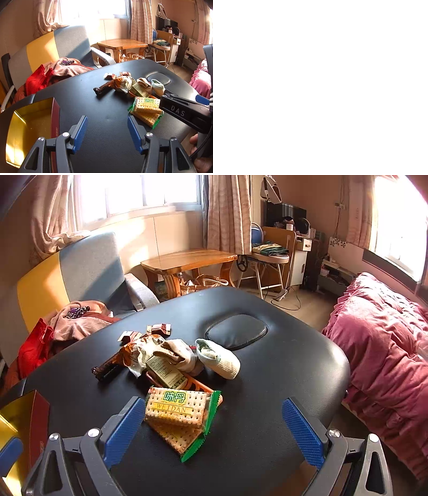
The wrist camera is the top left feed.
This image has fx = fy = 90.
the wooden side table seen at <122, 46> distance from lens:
866 millimetres
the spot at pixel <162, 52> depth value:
1504 millimetres
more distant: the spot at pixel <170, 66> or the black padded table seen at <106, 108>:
the spot at pixel <170, 66>
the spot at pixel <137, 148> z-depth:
65 millimetres
